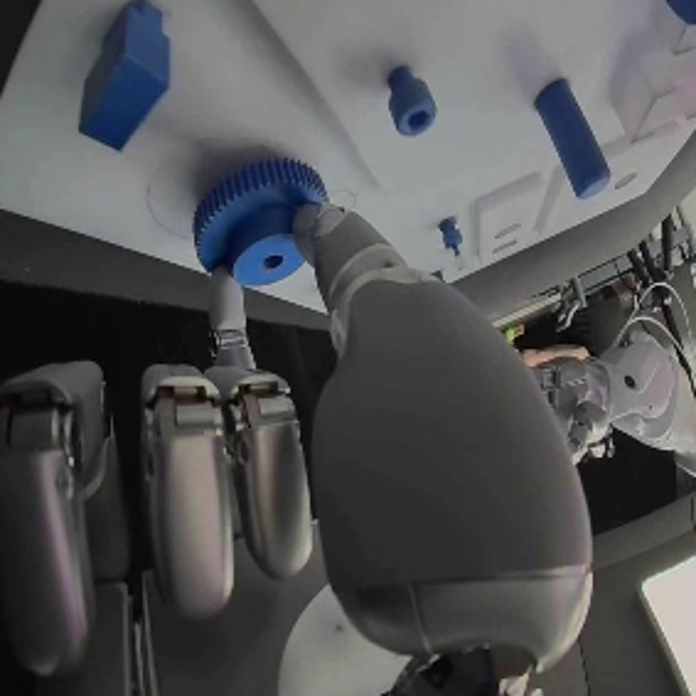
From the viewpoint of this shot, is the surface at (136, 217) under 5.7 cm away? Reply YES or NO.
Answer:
NO
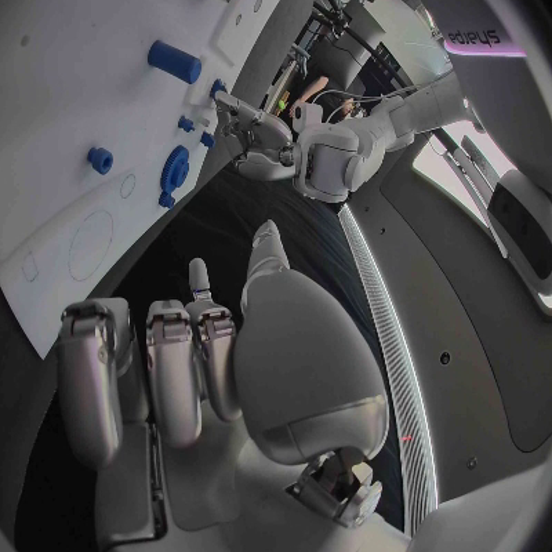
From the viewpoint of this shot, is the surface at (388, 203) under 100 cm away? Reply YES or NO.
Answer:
NO
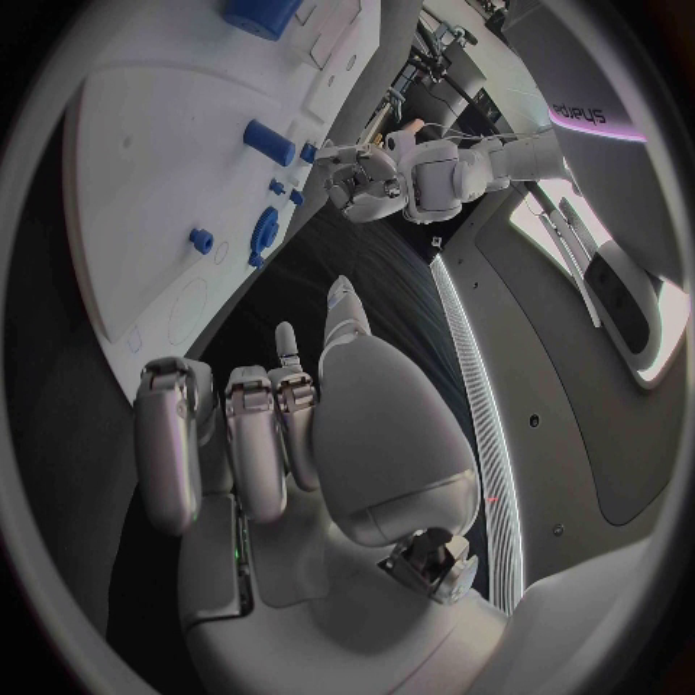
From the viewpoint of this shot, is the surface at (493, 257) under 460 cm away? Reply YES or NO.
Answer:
YES
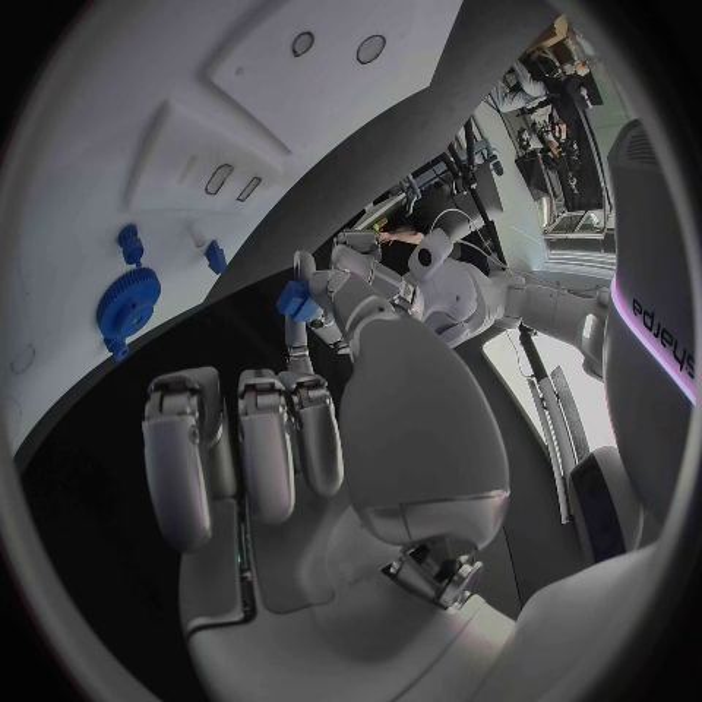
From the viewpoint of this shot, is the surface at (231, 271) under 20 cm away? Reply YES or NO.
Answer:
NO
